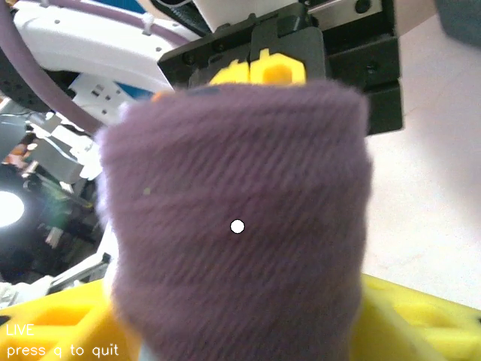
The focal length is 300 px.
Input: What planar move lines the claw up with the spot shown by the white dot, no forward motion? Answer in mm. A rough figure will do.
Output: 1 to the left, 42 up
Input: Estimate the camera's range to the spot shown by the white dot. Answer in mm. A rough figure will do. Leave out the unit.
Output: 52
